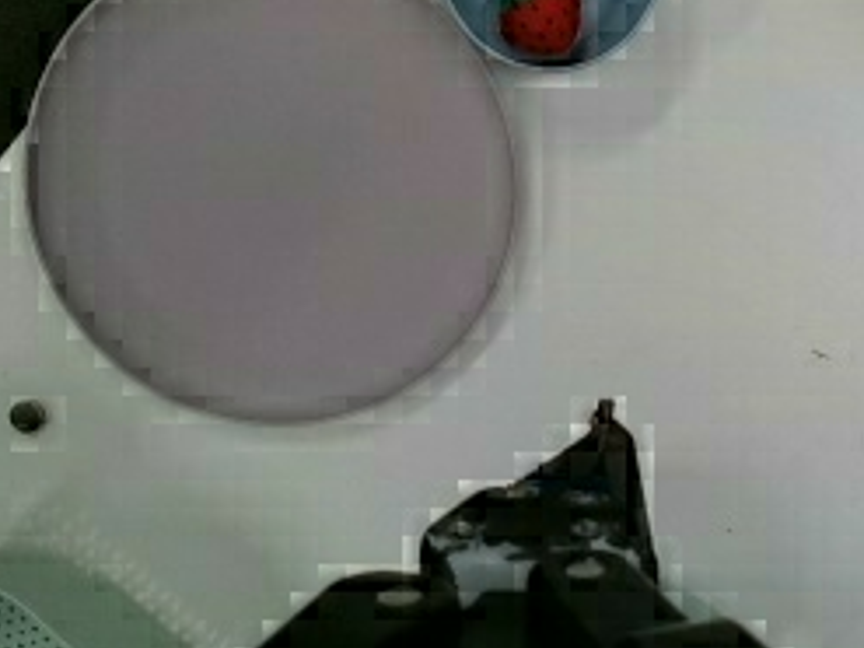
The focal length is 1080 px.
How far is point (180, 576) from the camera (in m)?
0.55
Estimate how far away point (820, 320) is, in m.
0.56
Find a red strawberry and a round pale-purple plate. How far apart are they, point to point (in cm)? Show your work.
Red strawberry: pixel (547, 19), depth ≈ 52.7 cm
Round pale-purple plate: pixel (271, 180), depth ≈ 53.8 cm
Offset across the image ≈ 15.8 cm
Depth offset = 53.8 - 52.7 = 1.1 cm
Straight-line distance = √(offset across the image² + depth offset²) = √(15.8² + 1.1²) = 15.8 cm
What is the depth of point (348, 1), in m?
0.53
